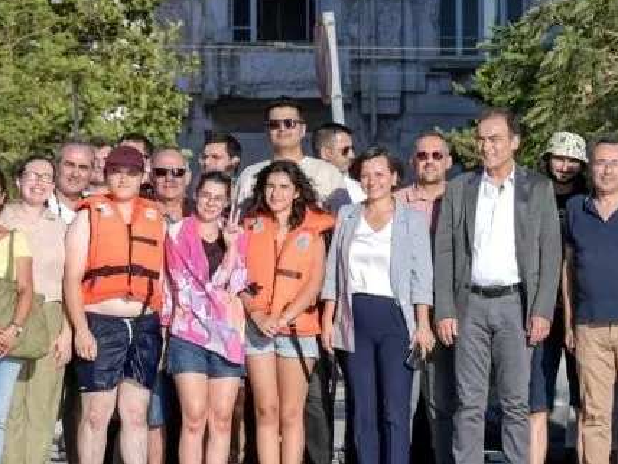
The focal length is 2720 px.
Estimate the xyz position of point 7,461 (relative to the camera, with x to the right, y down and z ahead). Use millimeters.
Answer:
(-1563, 1192, 14059)

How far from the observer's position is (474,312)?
14.2 metres

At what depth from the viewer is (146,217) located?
14.2 meters

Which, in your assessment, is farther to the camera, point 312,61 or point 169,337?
point 312,61

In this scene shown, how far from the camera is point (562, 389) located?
646 inches

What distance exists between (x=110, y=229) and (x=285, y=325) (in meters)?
1.04

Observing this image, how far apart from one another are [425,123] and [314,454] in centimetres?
3385

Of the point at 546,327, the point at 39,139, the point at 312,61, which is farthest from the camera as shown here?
the point at 312,61

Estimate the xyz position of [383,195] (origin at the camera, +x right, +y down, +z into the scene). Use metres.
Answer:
(0.39, -0.19, 14.28)

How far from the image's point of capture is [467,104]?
48.3 meters

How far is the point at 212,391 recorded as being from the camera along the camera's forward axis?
14.2 metres

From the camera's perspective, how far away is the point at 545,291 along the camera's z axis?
14.1 meters

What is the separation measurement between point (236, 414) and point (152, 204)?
1.33m

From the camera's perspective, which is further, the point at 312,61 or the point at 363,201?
the point at 312,61

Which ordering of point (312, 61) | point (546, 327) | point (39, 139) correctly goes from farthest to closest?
1. point (312, 61)
2. point (39, 139)
3. point (546, 327)

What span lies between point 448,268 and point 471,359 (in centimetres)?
49

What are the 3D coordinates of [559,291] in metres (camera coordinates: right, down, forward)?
(1.33, 0.31, 14.44)

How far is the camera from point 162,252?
46.7 ft

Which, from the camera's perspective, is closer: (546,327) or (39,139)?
(546,327)

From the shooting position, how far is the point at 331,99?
1080 inches

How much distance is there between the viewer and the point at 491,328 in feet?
46.5

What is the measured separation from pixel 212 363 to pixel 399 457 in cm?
108

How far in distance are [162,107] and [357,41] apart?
7.38m
